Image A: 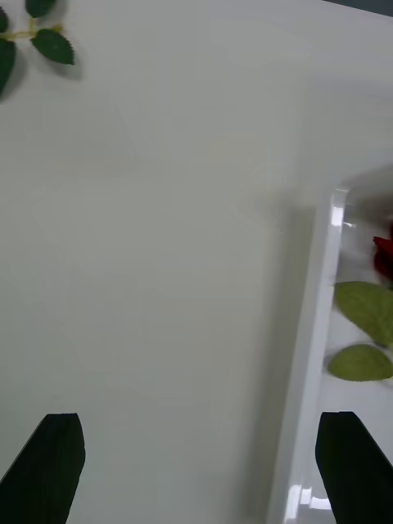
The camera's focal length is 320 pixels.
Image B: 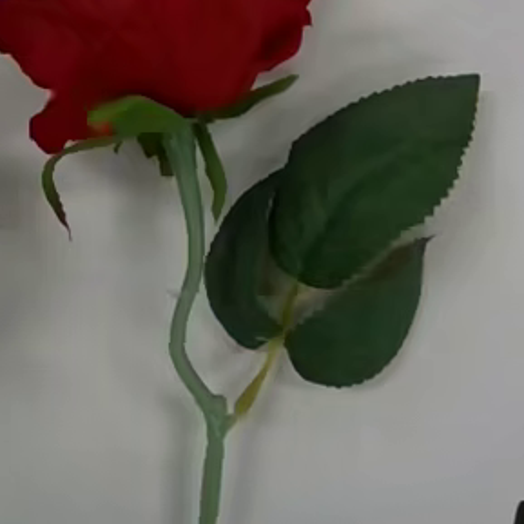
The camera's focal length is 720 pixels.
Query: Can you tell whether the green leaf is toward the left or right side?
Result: right
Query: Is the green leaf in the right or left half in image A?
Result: left
